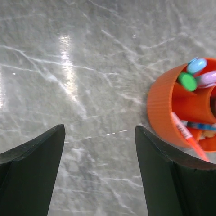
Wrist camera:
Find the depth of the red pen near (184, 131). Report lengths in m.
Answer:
The depth is 0.265 metres.
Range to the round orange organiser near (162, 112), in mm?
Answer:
The depth is 273 millimetres.
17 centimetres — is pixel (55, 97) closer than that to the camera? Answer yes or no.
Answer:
no
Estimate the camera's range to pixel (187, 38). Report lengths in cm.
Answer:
About 38.5 centimetres.
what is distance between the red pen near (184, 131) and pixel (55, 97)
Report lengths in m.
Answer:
Close to 0.214 metres.
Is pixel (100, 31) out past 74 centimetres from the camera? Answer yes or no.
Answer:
no
